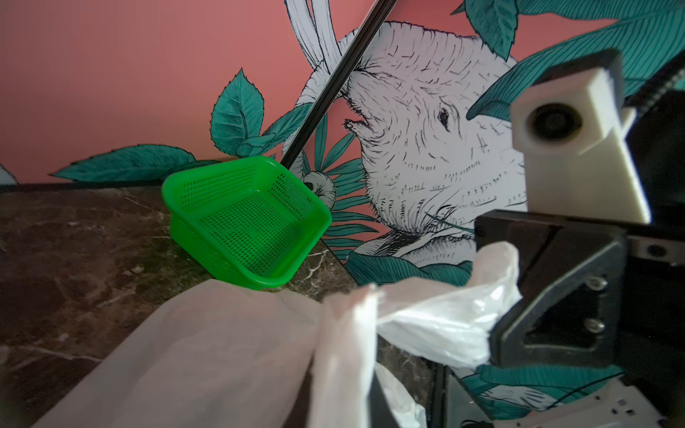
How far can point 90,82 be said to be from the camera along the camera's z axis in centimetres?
35.8

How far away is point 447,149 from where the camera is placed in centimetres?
63.9

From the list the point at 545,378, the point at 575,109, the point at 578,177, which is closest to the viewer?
the point at 575,109

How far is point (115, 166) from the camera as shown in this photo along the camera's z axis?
0.464 m

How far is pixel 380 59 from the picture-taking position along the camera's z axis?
695 millimetres

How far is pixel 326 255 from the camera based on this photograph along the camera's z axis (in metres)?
0.716

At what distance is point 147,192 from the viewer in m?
0.480

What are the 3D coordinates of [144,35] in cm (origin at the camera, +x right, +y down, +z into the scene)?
(-29.5, -24.8, 36.8)

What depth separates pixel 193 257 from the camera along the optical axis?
435 millimetres

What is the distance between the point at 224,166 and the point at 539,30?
0.753 m

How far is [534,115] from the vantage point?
0.122m

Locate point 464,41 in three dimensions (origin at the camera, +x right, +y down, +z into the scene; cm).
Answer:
(31.9, -38.8, 59.6)

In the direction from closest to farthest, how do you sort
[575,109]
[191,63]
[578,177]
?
1. [575,109]
2. [578,177]
3. [191,63]

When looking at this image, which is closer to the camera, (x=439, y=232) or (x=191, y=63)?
(x=191, y=63)

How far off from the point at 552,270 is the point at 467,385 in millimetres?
802

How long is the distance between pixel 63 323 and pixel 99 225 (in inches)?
5.99

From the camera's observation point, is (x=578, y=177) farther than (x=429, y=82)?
No

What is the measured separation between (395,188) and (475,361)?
2.092 ft

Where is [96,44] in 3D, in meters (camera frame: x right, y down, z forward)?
(-0.338, -0.215, 0.337)

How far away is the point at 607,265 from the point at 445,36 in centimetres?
68.3

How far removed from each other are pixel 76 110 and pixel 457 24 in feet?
2.609

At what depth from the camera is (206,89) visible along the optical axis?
19.48 inches
